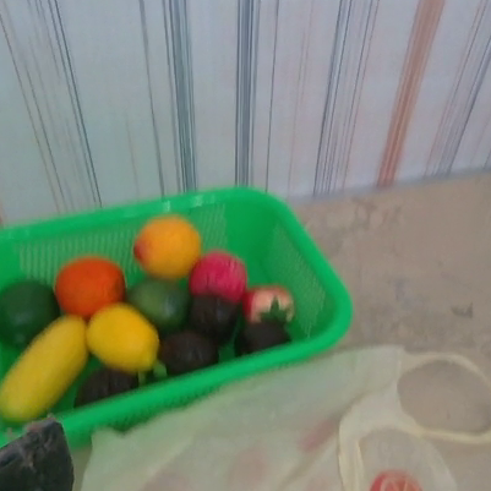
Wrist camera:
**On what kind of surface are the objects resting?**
The objects are resting on a flat, beige-brown surface with a mottled appearance.

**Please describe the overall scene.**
A green basket holds an assortment of colourful items resembling fruits and vegetables, in yellow, orange, pink, green and dark tones. A pale, translucent plastic bag lies in front of it, with a red item visible near its handles. Behind them is a light-coloured backdrop with vertical lines, and the image is somewhat blurry.

**Edge to edge, how wide is the fruits @ (x=137, y=317), in mm?**
about 82 mm

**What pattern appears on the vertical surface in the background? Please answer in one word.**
Stripes

